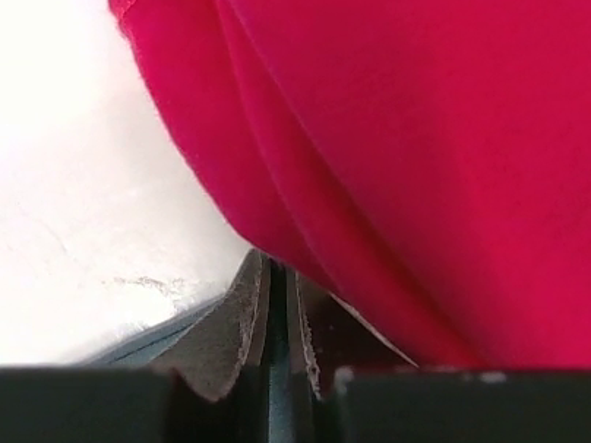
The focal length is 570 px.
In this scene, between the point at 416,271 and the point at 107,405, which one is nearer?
the point at 107,405

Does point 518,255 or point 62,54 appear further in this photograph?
point 62,54

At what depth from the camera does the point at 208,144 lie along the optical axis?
0.097m

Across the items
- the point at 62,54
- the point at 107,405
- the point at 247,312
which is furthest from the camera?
the point at 62,54

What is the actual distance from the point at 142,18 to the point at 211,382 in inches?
2.46

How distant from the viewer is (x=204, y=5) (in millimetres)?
92

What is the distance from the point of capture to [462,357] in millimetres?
87

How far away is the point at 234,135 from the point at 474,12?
42 millimetres

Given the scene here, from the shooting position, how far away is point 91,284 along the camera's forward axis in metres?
0.158

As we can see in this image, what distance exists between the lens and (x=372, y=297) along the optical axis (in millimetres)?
89

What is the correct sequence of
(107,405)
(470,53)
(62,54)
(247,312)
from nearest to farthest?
1. (107,405)
2. (470,53)
3. (247,312)
4. (62,54)

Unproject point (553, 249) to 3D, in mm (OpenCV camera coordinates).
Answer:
(36, 4, 80)

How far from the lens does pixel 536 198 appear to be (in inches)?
3.14

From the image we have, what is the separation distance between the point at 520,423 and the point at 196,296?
0.429ft

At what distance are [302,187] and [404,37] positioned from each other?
0.026 m

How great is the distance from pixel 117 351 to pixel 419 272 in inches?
4.16

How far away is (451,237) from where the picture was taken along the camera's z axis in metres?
0.081

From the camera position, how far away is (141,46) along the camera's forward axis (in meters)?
0.099

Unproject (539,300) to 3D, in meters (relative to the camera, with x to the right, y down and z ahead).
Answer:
(0.034, 0.011, 0.081)

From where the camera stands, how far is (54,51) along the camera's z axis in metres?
0.147

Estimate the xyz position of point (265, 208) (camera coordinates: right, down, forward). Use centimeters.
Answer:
(-0.5, -0.2, 9.7)

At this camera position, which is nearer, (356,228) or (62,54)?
(356,228)

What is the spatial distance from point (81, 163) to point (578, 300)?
4.84 inches
